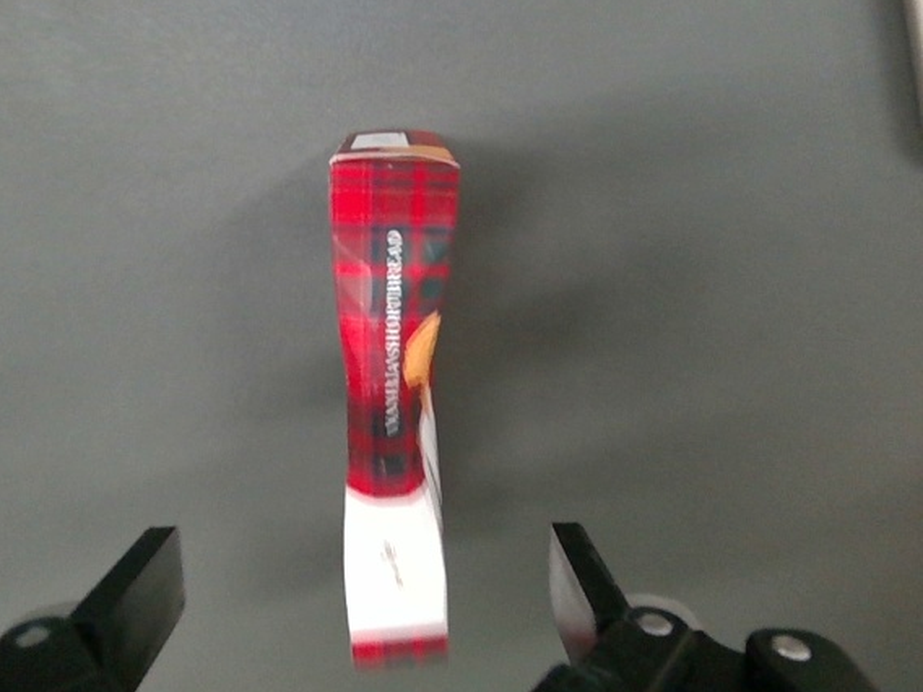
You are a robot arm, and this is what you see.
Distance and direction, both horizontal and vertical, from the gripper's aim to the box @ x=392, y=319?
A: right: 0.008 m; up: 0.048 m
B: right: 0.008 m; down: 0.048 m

A

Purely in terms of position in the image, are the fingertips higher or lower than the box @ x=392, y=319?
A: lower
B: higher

A

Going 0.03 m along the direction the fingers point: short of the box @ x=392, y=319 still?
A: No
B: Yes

B

